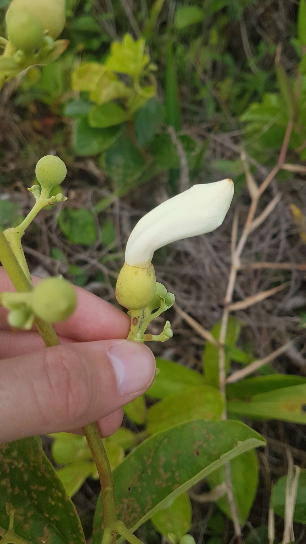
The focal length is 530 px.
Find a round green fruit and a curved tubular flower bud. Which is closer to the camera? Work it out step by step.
Round green fruit: at (54, 300), depth ≈ 11.1 cm
Curved tubular flower bud: at (179, 220), depth ≈ 14.7 cm
Compare the depths: 11.1 < 14.7
Closer: round green fruit
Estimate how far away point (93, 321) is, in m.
0.21
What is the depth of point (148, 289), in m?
0.15
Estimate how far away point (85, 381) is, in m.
0.14
